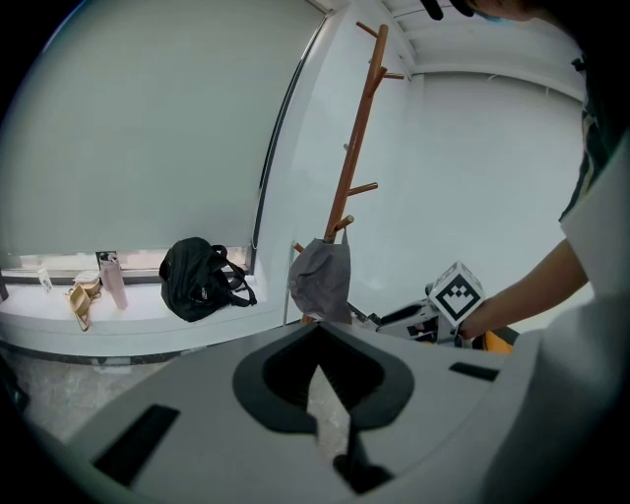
### Is point (430, 150) or is the brown wooden coat rack @ (356, 149) the farther one from the camera? Answer in a sentence. Answer unknown if you can't see it.
I'd go with point (430, 150).

### Depth estimate for the black backpack, please. Tell me briefly. Answer unknown if you can't see it.
Roughly 46.9 centimeters.

